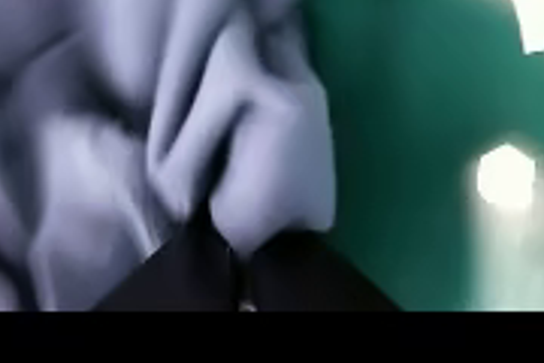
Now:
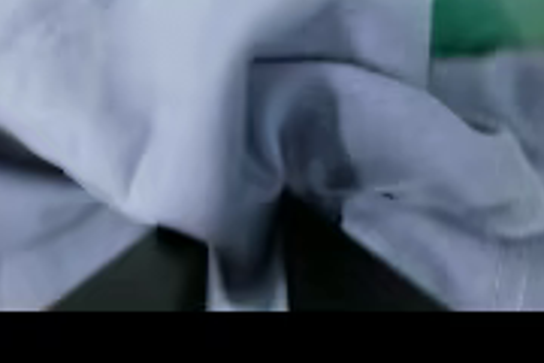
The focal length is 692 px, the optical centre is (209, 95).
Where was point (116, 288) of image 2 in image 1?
on the gripper
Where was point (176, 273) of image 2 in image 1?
on the gripper
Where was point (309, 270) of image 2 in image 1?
on the gripper
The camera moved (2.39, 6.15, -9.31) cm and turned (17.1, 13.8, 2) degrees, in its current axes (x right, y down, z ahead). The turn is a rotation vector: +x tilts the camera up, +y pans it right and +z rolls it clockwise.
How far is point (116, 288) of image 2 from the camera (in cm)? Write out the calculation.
Match in image 1: it moves with the camera, so can't triangulate
Depth ≈ 11.4 cm
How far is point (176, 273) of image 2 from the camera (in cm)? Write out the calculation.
Match in image 1: it moves with the camera, so can't triangulate
Depth ≈ 12.2 cm
